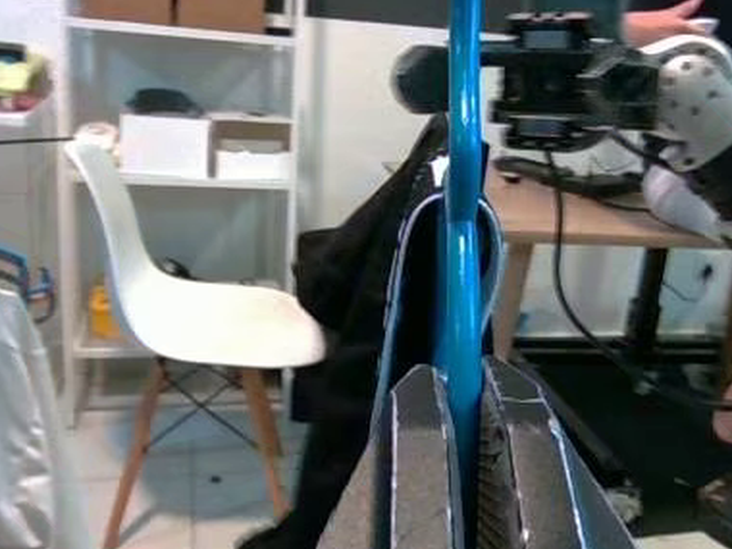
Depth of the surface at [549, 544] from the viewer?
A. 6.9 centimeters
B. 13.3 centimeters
A
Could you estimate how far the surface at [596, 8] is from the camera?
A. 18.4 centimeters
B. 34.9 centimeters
B
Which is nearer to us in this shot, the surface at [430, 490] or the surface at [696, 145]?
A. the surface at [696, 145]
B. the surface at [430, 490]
B
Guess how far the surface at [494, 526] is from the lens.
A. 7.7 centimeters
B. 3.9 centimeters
A
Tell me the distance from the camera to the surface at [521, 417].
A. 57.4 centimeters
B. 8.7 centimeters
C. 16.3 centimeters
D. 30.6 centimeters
B
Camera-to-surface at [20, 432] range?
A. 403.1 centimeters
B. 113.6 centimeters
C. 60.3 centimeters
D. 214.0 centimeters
C
